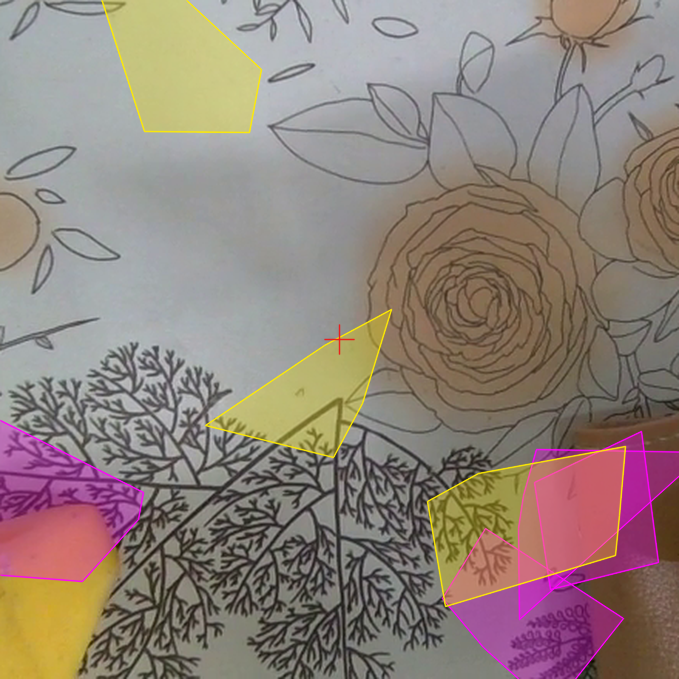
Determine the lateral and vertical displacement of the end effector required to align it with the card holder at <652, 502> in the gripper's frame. In its own frame, the gripper should go toward the card holder at <652, 502> by 0.041 m right and 0.002 m up.
